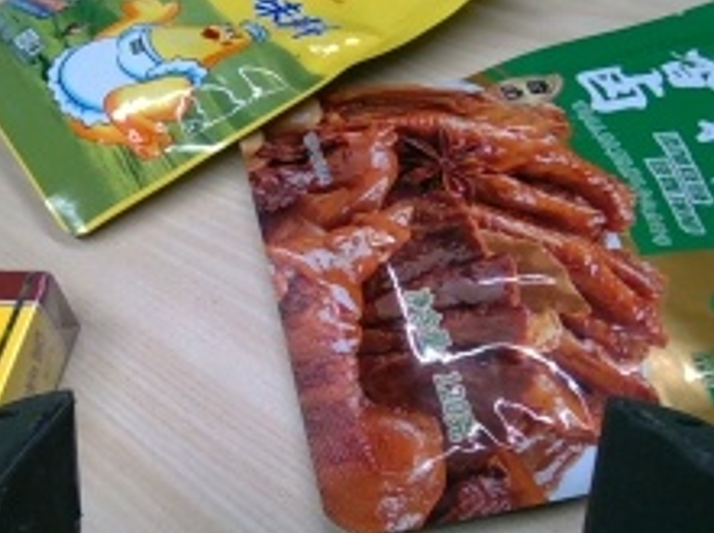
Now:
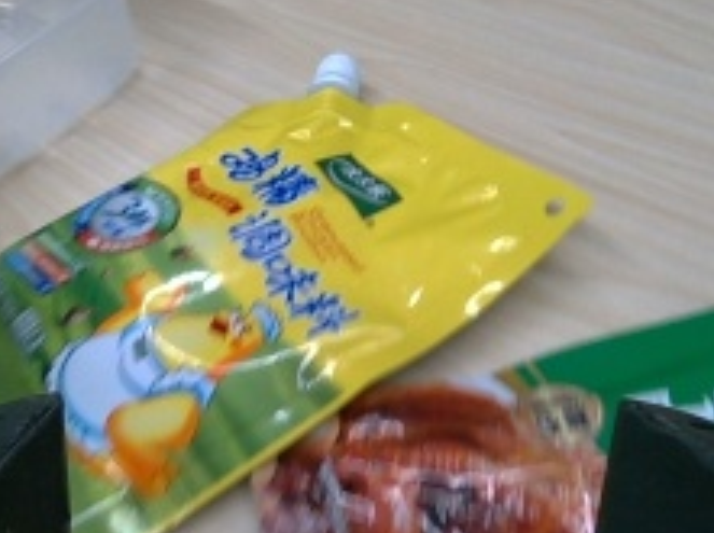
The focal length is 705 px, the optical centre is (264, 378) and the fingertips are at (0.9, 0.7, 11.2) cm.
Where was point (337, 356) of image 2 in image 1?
[320, 53]
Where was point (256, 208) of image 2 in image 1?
out of view
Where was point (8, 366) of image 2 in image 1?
[9, 71]
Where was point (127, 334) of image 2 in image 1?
[124, 37]
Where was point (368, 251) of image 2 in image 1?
out of view
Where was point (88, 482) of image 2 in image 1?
[86, 151]
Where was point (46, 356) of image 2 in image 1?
[47, 59]
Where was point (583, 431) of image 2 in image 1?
[544, 94]
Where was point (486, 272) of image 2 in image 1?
out of view
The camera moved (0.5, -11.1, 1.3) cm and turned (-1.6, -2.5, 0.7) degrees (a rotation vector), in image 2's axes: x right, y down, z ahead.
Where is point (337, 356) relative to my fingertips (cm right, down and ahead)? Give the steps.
In image 1: (320, 53)
Lens distortion: small
Without the rotation = (320, 53) rotated by (1.6, 2.5, -0.7) degrees = (348, 26)
Parallax in y = 26 - 356 = -330 px
Pixels from centre = 26 - 378 = -352 px
Depth = (focal length * move down - pixels from centre * move ahead) / parallax = (705 * (-11.1) - (-352) * 1.3) / (-330) = (-7825.5 - (-457.6)) / (-330) = -7367.9 / (-330) = 22.3 cm
Right of the camera = (x - centre x) * depth / focal length = (337 - 264) * 22.3 / 705 = 2.3 cm
Down from the camera = (y - centre y) * depth / focal length = (356 - 378) * 22.3 / 705 = -0.7 cm
Offset = (right, down, depth) - fingertips = (2.3, -0.7, 22.3) - (0.9, 0.7, 11.2) = (1.4, -1.4, 11.1) cm
Between the fingers? no
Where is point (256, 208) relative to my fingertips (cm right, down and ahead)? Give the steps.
In image 1: out of view, so can't triangulate
Depth: about 25.7 cm
Right of the camera = (x - centre x) * depth / focal length = (256 - 264) * 25.7 / 705 = -0.3 cm
Down from the camera = (y - centre y) * depth / focal length = (208 - 378) * 25.7 / 705 = -6.2 cm
Offset = (right, down, depth) - fingertips = (-0.3, -6.2, 25.7) - (0.9, 0.7, 11.2) = (-1.2, -6.9, 14.5) cm
Between the fingers? no
